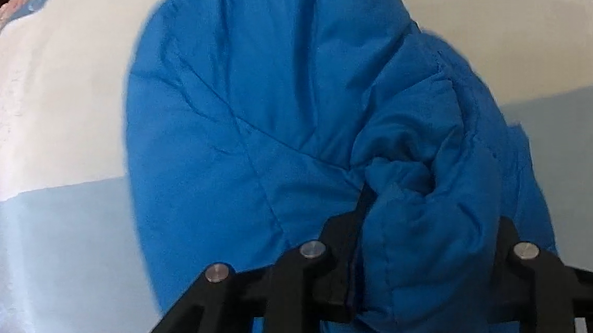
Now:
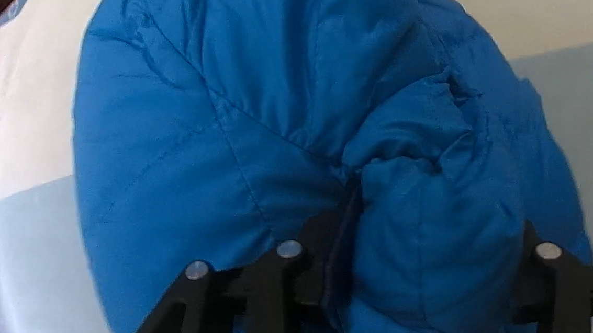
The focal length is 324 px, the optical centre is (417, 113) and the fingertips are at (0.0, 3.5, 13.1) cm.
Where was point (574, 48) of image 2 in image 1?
[563, 94]
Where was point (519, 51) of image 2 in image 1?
[512, 96]
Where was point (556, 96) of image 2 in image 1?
[542, 139]
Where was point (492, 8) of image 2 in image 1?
[491, 55]
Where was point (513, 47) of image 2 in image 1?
[507, 92]
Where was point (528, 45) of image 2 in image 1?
[521, 90]
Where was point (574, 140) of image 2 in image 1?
[556, 176]
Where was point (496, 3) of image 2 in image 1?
[495, 51]
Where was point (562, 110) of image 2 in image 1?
[548, 151]
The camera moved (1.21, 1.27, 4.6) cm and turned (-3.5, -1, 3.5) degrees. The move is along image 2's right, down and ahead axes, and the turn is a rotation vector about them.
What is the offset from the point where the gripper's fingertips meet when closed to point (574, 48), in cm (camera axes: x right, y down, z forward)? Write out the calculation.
Match in image 1: (563, 94)
Lens distortion: too large to triangulate
Estimated depth ≈ 29.7 cm
Right of the camera ≈ 16.0 cm
Down from the camera ≈ -6.7 cm
Offset = (right, down, depth) - fingertips = (16.0, -6.7, 29.7) - (0.0, 3.5, 13.1) = (16.0, -10.2, 16.6) cm
Between the fingers? no
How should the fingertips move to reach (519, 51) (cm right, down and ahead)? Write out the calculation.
Match in image 1: (512, 96)
Lens distortion: too large to triangulate
Estimated depth ≈ 27.5 cm
Right of the camera ≈ 9.1 cm
Down from the camera ≈ -5.6 cm
Offset = (right, down, depth) - fingertips = (9.1, -5.6, 27.5) - (0.0, 3.5, 13.1) = (9.1, -9.1, 14.4) cm
Between the fingers? no
